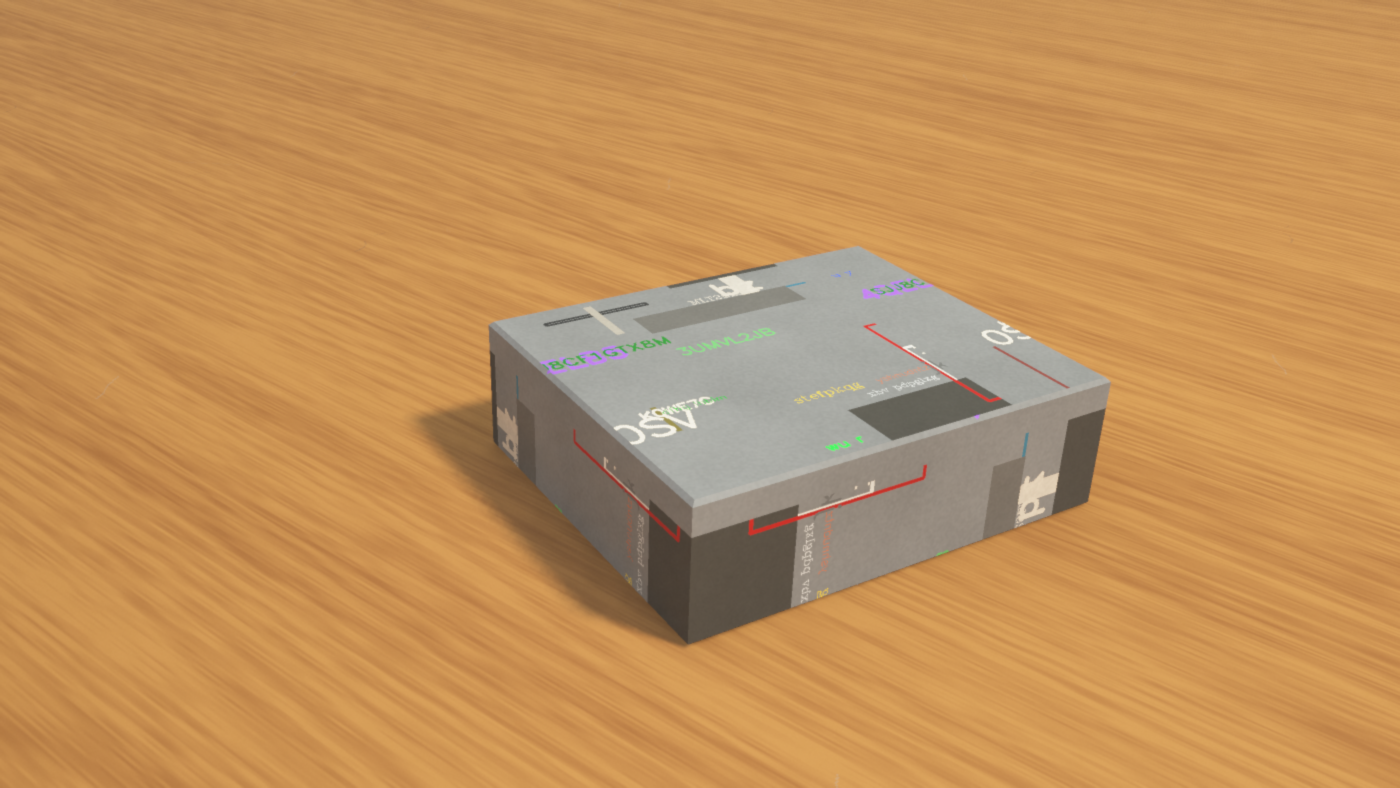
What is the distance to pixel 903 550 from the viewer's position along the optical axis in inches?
9.26

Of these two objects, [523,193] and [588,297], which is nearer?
[588,297]

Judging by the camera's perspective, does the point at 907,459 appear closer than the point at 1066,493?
Yes

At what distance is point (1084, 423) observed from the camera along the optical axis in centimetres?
24.8

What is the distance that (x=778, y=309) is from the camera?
269mm

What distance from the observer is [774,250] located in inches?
14.62

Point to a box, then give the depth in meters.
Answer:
(788, 430), 0.225 meters

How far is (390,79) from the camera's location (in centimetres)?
51.5

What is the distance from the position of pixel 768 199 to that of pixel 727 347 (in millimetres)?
164

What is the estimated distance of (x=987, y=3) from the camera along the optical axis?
2.229ft

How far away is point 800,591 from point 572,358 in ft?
0.20

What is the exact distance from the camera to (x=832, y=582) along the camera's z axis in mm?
229

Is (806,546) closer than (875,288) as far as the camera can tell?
Yes

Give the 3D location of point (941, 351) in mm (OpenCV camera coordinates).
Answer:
(45, -8, 254)

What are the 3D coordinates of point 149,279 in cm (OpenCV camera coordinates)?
(-13.7, -2.8, 34.0)

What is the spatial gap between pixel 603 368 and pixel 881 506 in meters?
0.06

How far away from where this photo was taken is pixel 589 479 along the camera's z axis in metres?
0.23

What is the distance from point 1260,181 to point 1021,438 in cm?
24.7
